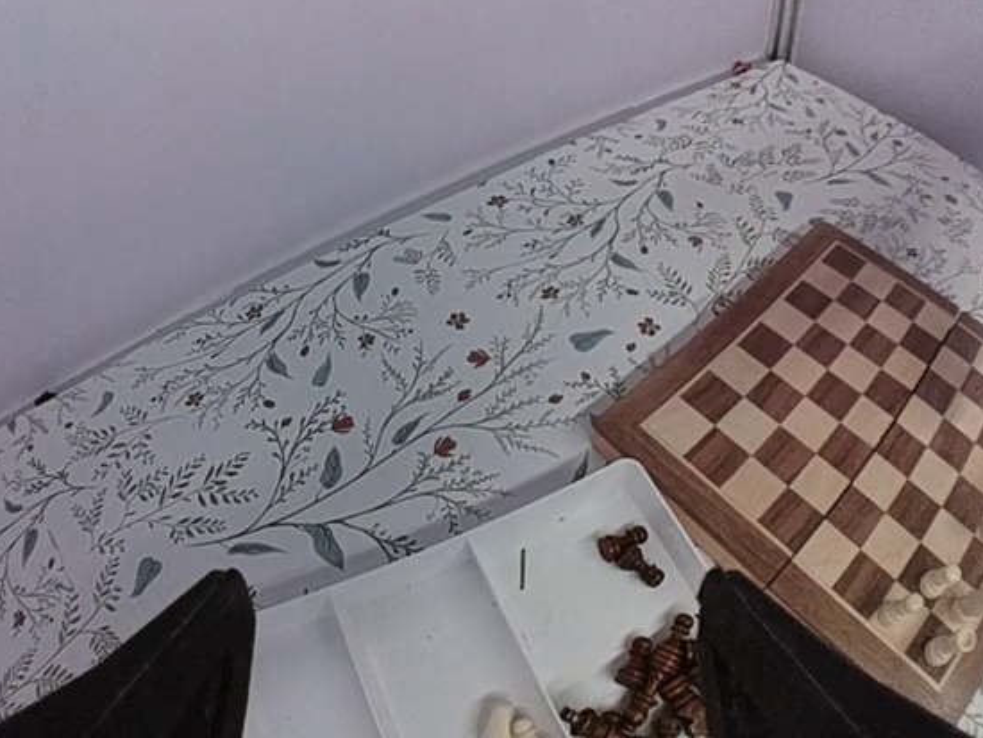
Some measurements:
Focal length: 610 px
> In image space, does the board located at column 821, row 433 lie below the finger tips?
nope
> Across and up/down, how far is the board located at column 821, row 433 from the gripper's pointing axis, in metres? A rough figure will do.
right by 0.21 m, down by 0.13 m
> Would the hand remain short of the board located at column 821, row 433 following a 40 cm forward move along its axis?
nope
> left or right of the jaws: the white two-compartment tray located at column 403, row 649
left
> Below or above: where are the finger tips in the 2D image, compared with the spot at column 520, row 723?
above
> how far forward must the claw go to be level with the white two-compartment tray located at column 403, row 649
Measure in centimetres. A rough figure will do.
12 cm
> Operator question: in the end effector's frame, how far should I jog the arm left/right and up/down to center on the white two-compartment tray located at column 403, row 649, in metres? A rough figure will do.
left by 0.04 m, down by 0.21 m
